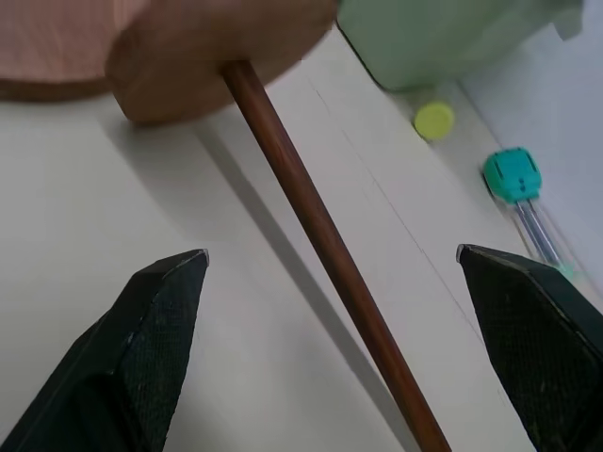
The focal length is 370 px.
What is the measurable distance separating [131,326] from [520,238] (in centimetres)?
49.3

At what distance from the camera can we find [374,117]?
34.0cm

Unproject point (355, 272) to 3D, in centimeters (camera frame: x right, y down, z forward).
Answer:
(2.3, 1.8, 14.7)

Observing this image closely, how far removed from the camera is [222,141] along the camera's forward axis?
0.616 feet

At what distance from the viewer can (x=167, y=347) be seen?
0.073m

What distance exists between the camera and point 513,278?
0.076m

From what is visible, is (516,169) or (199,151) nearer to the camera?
(199,151)

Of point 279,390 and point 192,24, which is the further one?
point 279,390

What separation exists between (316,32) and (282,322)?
4.68 inches

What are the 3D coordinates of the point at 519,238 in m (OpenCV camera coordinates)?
(0.274, 0.016, 0.452)

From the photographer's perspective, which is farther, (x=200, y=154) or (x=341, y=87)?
(x=341, y=87)

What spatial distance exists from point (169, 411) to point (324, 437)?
9.6cm

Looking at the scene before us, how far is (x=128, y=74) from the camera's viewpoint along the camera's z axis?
0.119 metres

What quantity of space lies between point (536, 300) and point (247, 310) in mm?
107

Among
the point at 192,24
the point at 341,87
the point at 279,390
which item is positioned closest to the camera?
the point at 192,24

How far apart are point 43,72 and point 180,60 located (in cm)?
5.2

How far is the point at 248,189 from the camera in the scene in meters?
0.185

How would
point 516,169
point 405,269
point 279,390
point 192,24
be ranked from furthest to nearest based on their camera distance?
point 516,169
point 405,269
point 279,390
point 192,24

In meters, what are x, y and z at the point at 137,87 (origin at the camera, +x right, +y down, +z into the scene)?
(-0.053, -0.046, 0.123)

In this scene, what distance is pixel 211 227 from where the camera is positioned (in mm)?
160

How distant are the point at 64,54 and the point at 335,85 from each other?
22.3 centimetres

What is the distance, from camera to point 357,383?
173mm

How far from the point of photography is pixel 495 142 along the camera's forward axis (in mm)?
555
